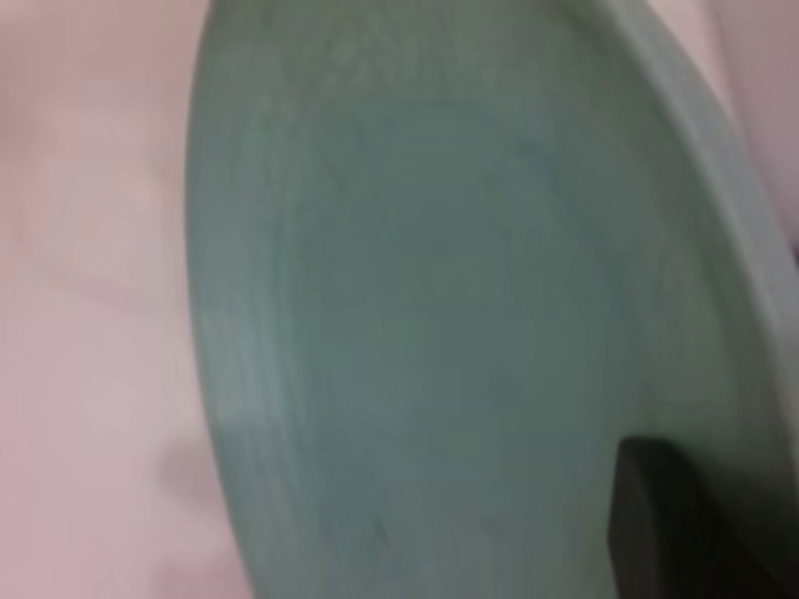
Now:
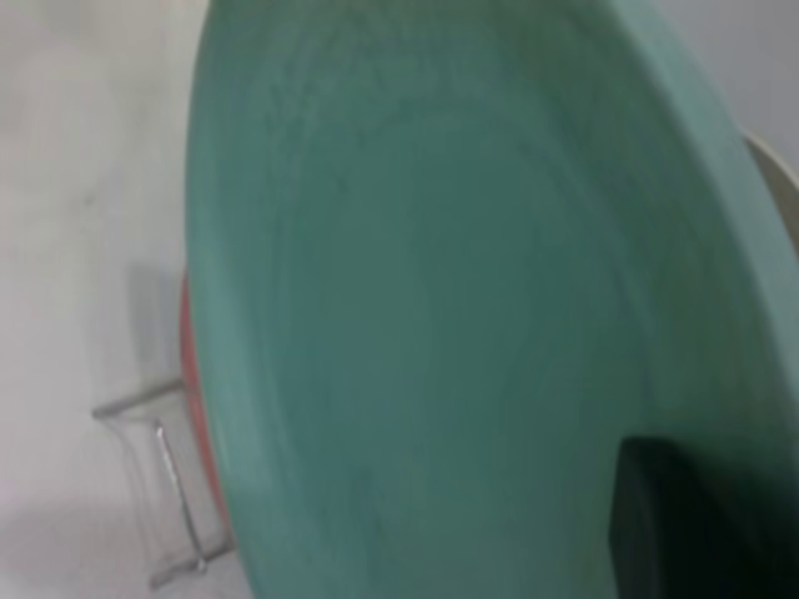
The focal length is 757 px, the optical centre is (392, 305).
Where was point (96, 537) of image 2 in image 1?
out of view
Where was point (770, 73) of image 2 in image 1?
out of view
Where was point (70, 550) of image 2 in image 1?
out of view
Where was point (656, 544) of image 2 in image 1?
on the gripper
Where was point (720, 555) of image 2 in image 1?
on the gripper
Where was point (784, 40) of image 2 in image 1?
out of view
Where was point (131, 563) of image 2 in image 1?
out of view
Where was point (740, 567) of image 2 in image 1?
on the gripper
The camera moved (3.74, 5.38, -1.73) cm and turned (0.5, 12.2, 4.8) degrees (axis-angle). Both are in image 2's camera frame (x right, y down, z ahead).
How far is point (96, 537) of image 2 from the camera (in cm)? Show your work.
Same point in image 1: out of view, so can't triangulate
Estimated depth ≈ 35.7 cm
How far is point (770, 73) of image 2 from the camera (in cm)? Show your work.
Same point in image 1: out of view, so can't triangulate
Estimated depth ≈ 57.7 cm
